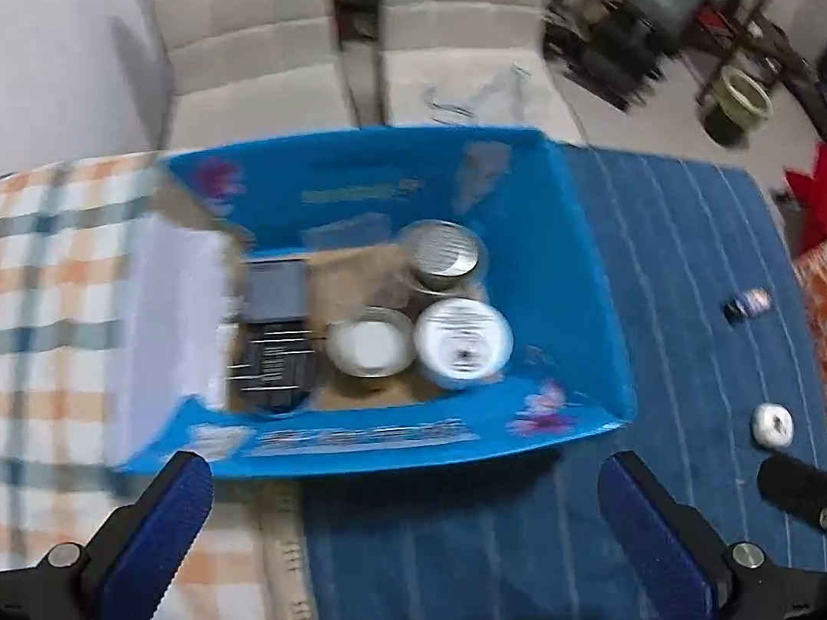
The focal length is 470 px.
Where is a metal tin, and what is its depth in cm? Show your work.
Pixel: (444, 253)
Edge pixels: (409, 266), (475, 236)
Size in the image = sqrt((475 - 409)**2 + (266 - 236)**2) = 72 px
Actual size ~ 6.0 cm
Distance from the camera = focal length * actual size / size in the image = 470 * 6.0 / 72 = 39.2 cm
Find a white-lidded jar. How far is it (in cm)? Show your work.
Pixel: (463, 341)
Edge pixels: (415, 353), (511, 331)
Size in the image = sqrt((511 - 415)**2 + (353 - 331)**2) = 98 px
Actual size ~ 7.7 cm
Distance from the camera = focal length * actual size / size in the image = 470 * 7.7 / 98 = 36.9 cm
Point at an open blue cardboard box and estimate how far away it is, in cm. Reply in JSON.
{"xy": [585, 286], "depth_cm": 32.1}
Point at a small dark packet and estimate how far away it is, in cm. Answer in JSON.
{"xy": [748, 303], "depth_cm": 42.2}
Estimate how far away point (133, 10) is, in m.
0.878
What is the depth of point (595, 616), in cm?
31.4
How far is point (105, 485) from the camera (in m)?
0.338
